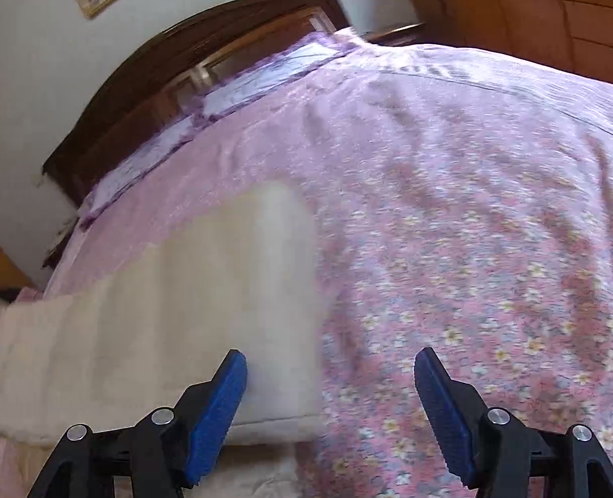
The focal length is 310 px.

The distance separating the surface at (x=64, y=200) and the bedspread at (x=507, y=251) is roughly 2.344 meters.
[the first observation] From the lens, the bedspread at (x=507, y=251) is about 0.170 meters away.
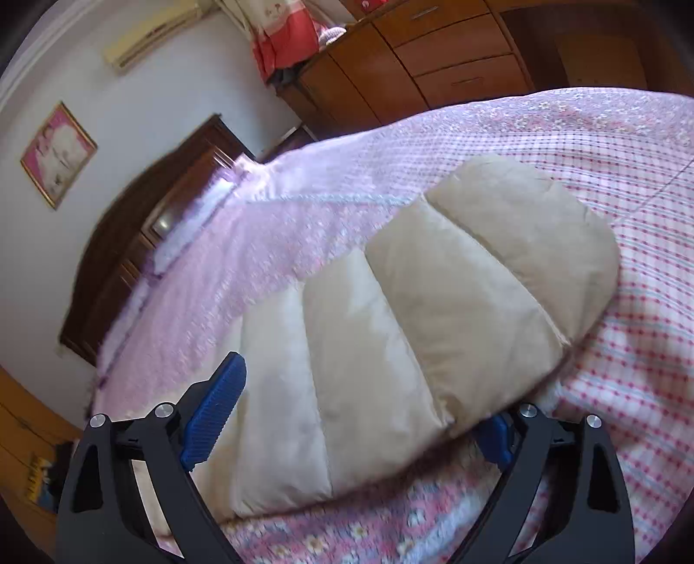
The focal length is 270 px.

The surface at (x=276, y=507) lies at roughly 0.081 meters from the camera.
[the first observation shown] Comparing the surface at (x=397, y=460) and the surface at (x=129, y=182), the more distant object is the surface at (x=129, y=182).
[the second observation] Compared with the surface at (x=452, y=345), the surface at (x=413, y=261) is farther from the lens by 0.034 meters.
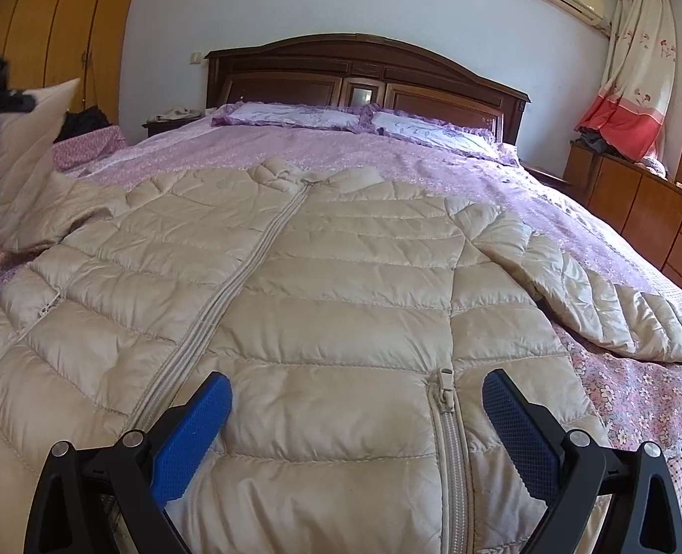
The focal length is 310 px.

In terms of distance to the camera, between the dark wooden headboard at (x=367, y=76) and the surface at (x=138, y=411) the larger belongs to the dark wooden headboard at (x=367, y=76).
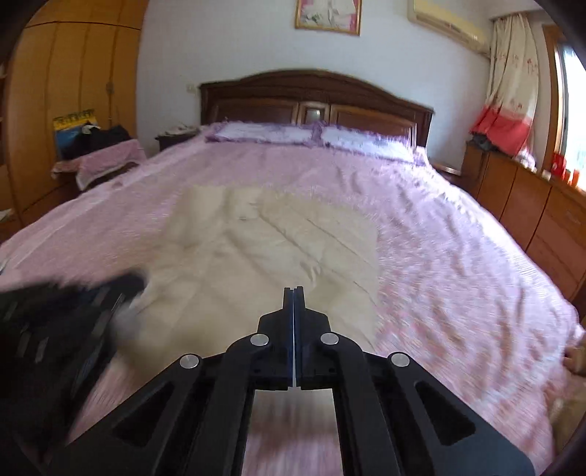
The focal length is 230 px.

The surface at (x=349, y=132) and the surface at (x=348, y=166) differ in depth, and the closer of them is the surface at (x=348, y=166).
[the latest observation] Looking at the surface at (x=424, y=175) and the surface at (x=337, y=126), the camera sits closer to the surface at (x=424, y=175).
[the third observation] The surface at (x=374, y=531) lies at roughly 0.073 meters from the camera.
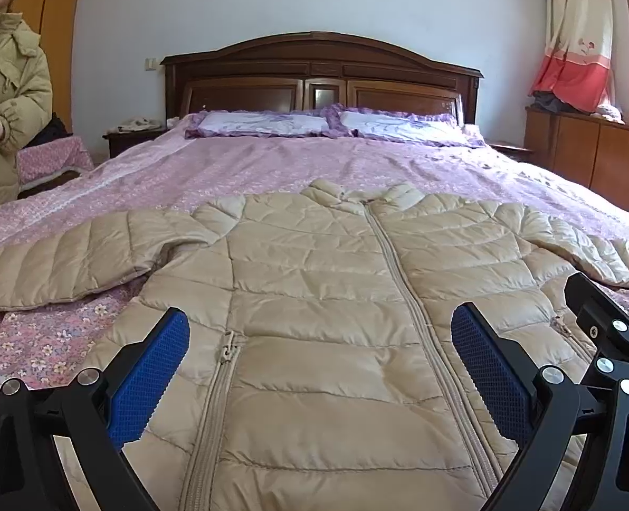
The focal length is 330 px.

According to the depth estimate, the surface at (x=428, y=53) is 1.696 meters from the camera.
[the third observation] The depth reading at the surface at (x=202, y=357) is 0.128 meters.
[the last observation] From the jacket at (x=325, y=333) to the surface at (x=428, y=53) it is 2.142 meters.
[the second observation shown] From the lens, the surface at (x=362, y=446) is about 0.079 meters away.
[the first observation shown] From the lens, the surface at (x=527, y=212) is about 0.181 meters away.
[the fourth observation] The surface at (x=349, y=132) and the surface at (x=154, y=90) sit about 2.009 meters from each other.
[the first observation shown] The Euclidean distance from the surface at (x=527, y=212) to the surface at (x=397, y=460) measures 0.183 meters.
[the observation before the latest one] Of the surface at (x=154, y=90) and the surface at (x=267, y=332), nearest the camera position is the surface at (x=267, y=332).
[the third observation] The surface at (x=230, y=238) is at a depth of 0.229 meters.
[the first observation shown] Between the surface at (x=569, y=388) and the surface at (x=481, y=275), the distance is 0.089 meters.
